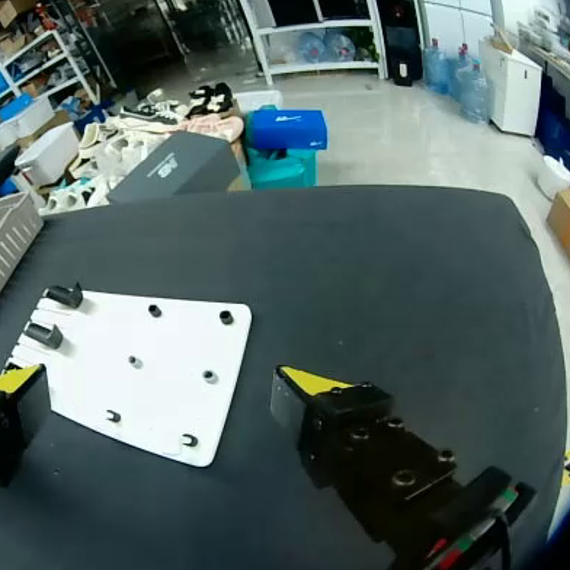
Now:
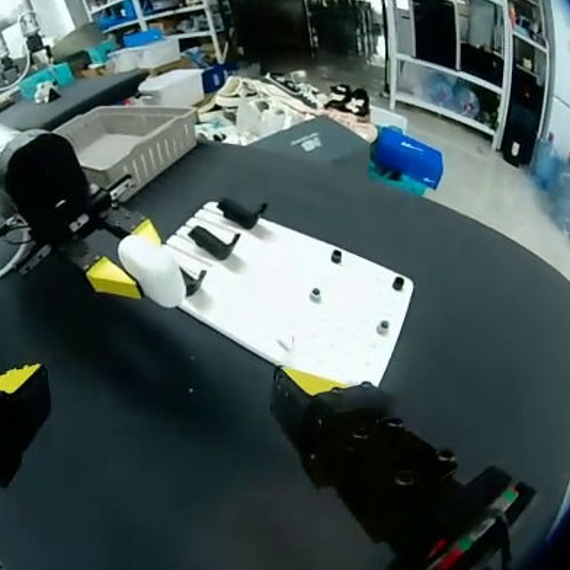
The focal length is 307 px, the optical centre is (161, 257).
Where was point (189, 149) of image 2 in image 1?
[37, 231]
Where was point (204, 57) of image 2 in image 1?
[80, 103]
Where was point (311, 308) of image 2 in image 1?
[134, 374]
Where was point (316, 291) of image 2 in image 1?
[132, 359]
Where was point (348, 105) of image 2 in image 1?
[209, 106]
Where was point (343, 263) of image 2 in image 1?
[164, 315]
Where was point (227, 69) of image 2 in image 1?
[104, 107]
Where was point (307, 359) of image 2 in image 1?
[137, 428]
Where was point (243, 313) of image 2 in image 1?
[78, 396]
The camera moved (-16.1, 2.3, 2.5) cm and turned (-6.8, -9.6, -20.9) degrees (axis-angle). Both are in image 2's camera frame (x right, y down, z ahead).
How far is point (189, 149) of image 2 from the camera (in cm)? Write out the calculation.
Same point in image 1: (37, 231)
Lens distortion: too large to triangulate
Depth ≈ 58.5 cm
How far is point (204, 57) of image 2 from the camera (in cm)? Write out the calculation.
Same point in image 1: (80, 103)
Lens distortion: too large to triangulate
Depth ≈ 302.1 cm
